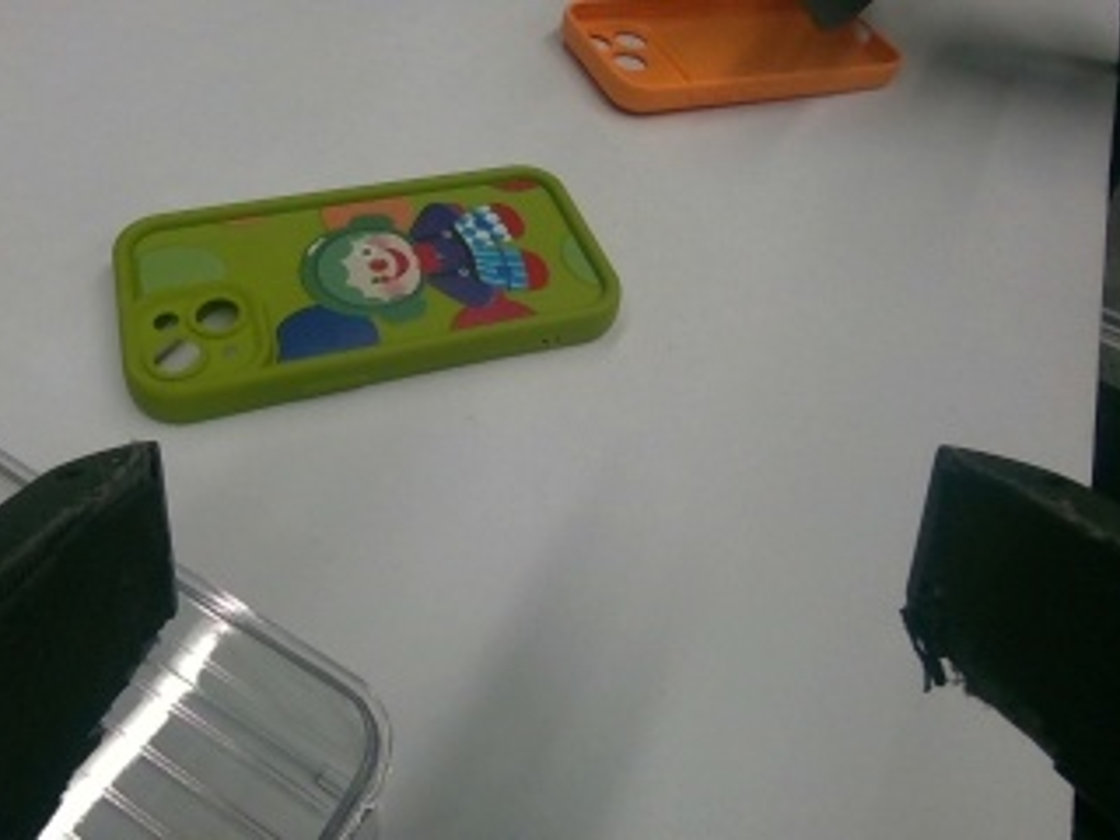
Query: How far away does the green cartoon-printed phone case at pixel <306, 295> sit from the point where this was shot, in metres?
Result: 0.230 m.
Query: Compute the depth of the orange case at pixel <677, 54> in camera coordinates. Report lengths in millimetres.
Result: 352 mm.
